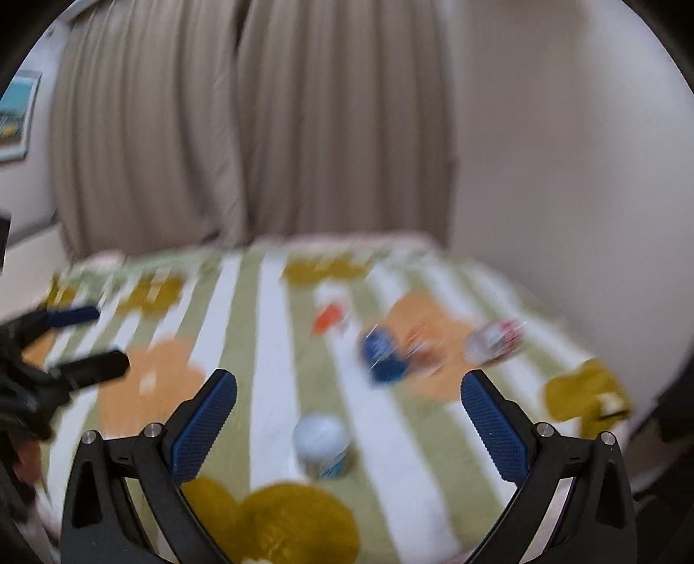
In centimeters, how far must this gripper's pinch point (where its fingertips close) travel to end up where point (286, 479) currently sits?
23.0

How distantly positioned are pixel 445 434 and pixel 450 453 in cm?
3.0

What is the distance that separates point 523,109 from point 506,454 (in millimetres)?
995

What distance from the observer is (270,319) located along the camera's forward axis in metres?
0.568

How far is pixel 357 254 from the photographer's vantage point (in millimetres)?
913

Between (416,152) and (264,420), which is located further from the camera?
(416,152)

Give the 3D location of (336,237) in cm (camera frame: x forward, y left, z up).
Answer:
(114.0, 4.8, 25.3)

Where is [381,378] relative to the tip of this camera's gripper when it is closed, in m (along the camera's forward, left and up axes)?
(0.286, -0.054, -0.095)

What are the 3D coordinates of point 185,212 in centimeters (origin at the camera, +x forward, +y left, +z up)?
(92.0, 66.8, 34.7)

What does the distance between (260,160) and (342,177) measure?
0.369 m

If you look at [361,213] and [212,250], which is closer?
[212,250]

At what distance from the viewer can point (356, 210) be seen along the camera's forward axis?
3.853 feet

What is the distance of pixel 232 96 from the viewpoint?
739mm

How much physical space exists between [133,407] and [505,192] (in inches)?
46.54

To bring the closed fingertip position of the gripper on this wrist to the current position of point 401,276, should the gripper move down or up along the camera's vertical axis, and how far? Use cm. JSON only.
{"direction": "up", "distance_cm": 8.6}

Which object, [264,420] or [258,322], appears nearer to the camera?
[264,420]

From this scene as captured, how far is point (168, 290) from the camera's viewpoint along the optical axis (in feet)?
2.266

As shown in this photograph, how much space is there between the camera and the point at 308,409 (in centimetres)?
35.9

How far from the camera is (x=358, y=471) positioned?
0.882ft

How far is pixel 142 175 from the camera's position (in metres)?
0.815

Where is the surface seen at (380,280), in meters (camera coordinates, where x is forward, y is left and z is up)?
(0.651, -0.080, 0.040)

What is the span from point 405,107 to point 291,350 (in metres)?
1.133

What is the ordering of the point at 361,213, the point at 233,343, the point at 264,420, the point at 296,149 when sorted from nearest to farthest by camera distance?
the point at 264,420
the point at 233,343
the point at 296,149
the point at 361,213

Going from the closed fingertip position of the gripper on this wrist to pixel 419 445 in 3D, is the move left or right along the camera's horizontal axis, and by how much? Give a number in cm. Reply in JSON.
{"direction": "right", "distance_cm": 9.1}

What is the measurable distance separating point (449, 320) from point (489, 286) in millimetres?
194

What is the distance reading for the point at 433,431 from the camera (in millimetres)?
311

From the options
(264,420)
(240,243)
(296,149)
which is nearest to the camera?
(264,420)
